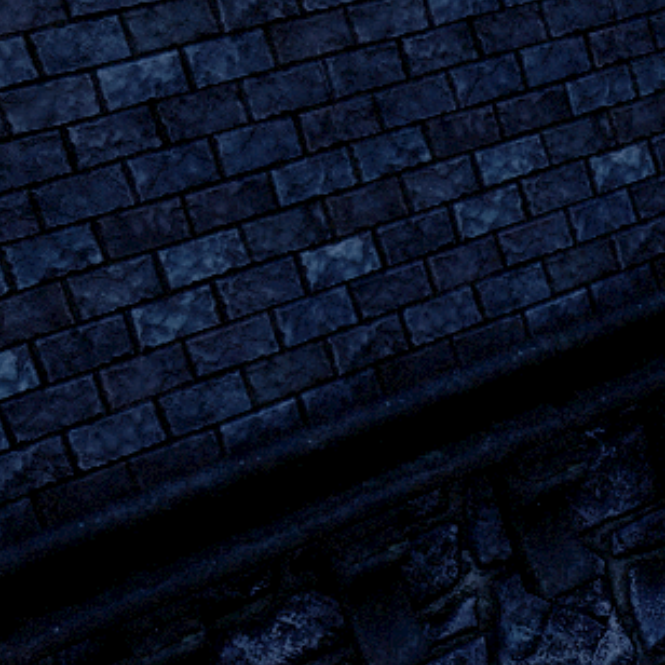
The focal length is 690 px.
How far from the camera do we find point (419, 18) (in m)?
3.21

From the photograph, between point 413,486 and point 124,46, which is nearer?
point 124,46

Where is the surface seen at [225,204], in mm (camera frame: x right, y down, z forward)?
(-452, -524, 2844)

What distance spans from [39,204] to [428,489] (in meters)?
2.06

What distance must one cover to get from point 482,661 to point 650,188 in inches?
99.8

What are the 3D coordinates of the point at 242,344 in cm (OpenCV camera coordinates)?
(-38, 5, 283)

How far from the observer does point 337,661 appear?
342 centimetres

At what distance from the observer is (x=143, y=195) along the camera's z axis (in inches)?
107

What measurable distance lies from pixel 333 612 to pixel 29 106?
8.84ft

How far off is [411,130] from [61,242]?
5.21 feet

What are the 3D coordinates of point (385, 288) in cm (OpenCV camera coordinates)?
(21, -19, 307)

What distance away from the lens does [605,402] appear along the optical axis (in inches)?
138

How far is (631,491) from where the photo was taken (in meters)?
4.08

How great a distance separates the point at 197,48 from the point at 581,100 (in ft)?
5.97

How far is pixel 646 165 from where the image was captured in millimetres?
3592

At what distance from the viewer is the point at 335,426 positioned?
9.49 feet

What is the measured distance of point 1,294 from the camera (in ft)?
8.23

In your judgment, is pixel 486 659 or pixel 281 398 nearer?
pixel 281 398

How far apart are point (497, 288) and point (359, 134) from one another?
36.5 inches

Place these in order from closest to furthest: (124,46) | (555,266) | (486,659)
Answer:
(124,46) < (555,266) < (486,659)

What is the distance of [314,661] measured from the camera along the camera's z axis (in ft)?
11.1

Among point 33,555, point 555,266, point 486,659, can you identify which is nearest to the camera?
point 33,555

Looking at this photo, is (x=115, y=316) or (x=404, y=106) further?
(x=404, y=106)
